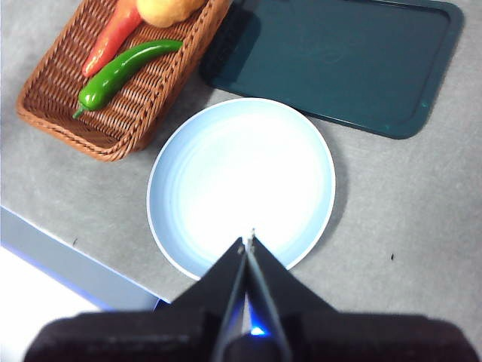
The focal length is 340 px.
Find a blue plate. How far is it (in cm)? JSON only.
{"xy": [241, 185], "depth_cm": 36.6}
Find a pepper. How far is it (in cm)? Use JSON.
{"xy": [121, 69], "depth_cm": 42.4}
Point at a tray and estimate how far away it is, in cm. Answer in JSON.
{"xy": [339, 61], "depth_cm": 37.3}
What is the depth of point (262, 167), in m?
0.365
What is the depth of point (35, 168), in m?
0.456
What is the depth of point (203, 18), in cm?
37.1
